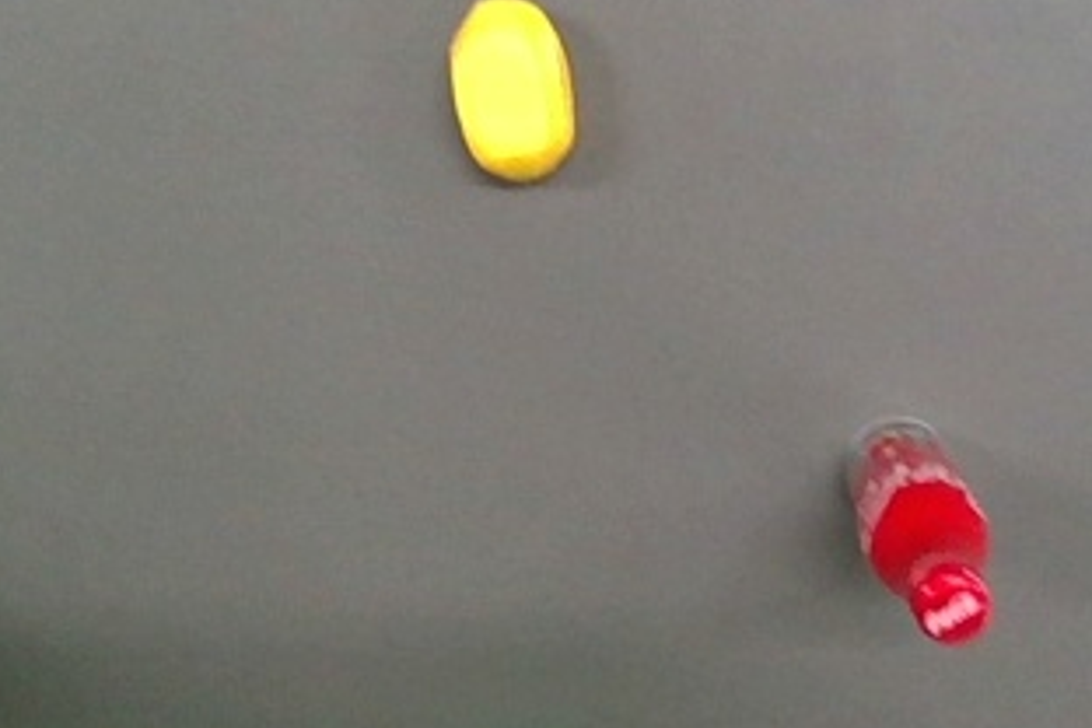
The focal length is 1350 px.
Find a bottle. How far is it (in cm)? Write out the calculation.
Pixel: (918, 523)
Edges: (868, 558), (977, 504)
Span in pixels = √((977 - 868)² + (558 - 504)²) = 122 px
Real span ≈ 5.0 cm
Depth = focal length · real span / span in pixels = 1350 · 5.0 / 122 = 55.3 cm
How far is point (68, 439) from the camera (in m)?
0.662
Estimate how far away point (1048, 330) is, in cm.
65.5
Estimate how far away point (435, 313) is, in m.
0.653
